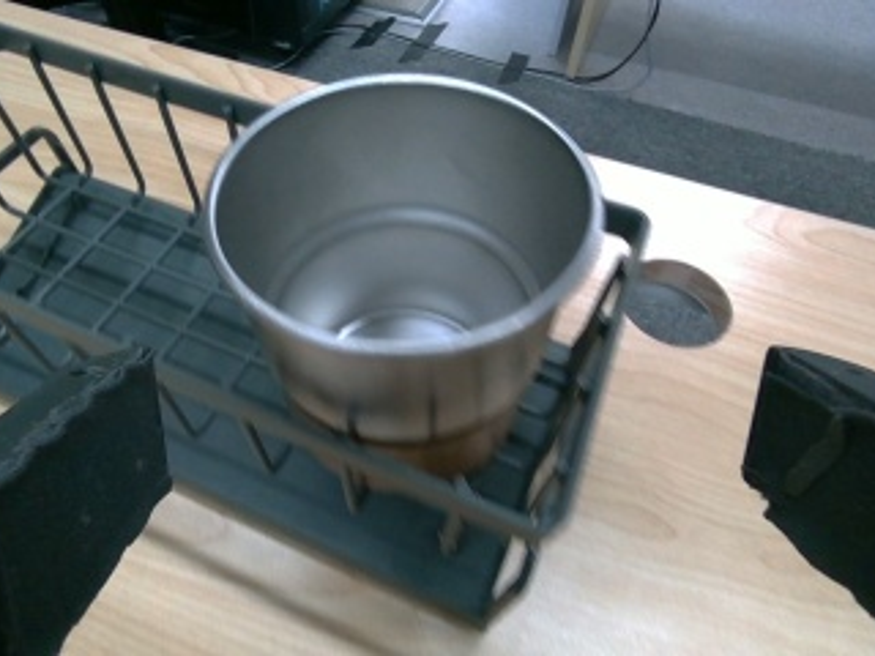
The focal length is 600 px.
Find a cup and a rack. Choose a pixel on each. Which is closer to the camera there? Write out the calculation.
Cup: pixel (414, 274), depth ≈ 17.9 cm
Rack: pixel (31, 274), depth ≈ 23.5 cm
Depths: 17.9 < 23.5
Closer: cup
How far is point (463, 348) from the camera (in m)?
0.104
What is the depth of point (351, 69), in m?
1.518
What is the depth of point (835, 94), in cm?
149.2
